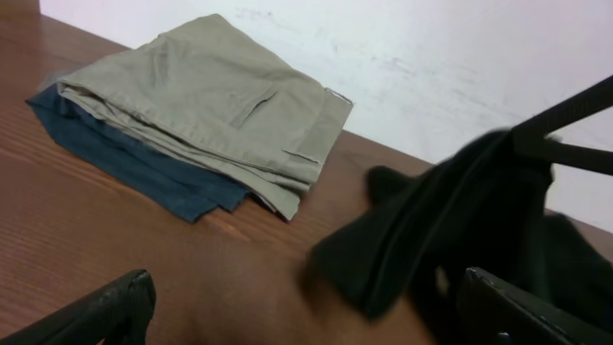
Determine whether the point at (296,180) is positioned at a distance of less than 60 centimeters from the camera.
Yep.
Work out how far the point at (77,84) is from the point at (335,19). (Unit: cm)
36.5
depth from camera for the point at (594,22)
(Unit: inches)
18.2
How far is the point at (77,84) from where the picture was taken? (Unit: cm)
29.9
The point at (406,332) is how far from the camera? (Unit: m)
0.286
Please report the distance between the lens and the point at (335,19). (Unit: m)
0.500
